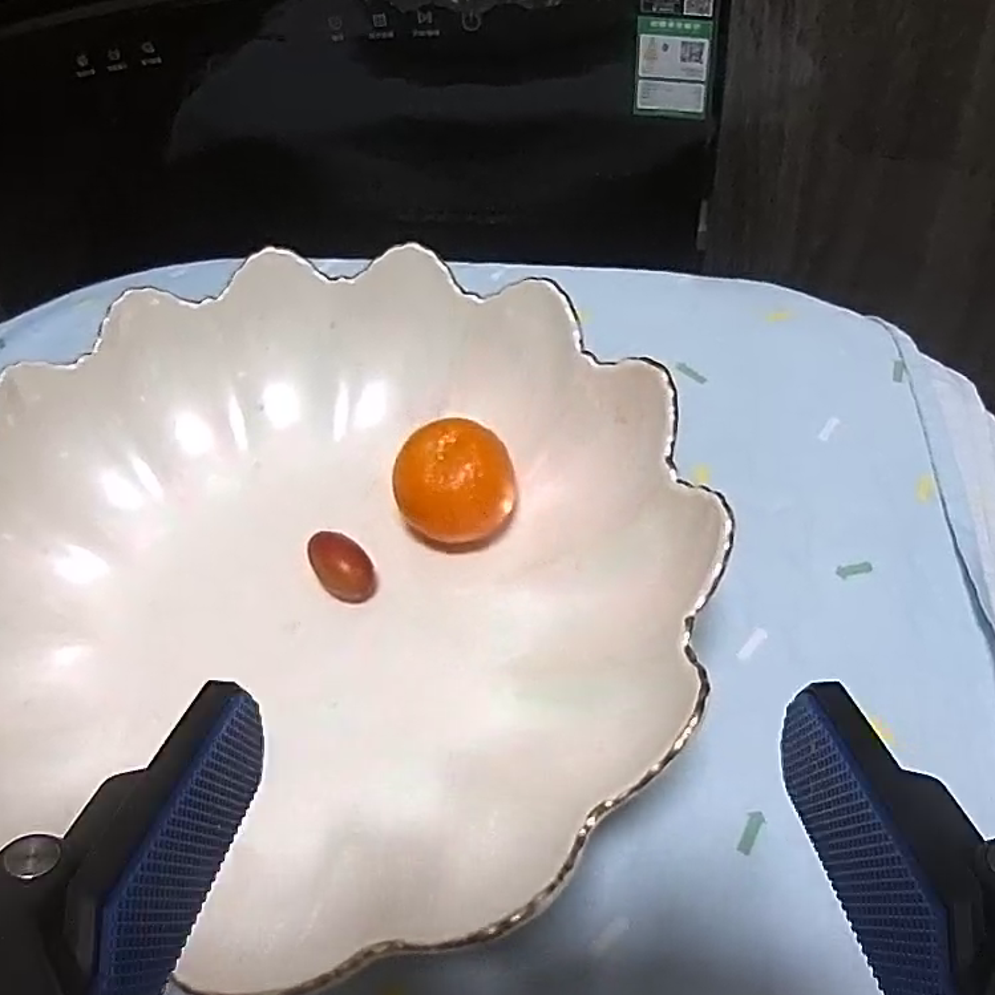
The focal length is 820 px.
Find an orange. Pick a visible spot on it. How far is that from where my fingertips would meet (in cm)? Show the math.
Where the fingertips would meet: at (529, 690), depth ≈ 12.9 cm
Orange: at (454, 486), depth ≈ 28.2 cm
Ahead = object depth − fingertip depth = 28.2 − 12.9 = 15.3 cm
Right of the fingertips ≈ -2.5 cm
Down from the fingertips ≈ -2.9 cm
Total distance = √(ahead² + right² + down²) = √(15.3² + (-2.5)² + (-2.9)²) = 15.8 cm
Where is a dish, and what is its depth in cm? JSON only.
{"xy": [114, 553], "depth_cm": 29.8}
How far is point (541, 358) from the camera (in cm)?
30.3
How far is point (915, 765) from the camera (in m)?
0.23
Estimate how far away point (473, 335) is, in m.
0.32
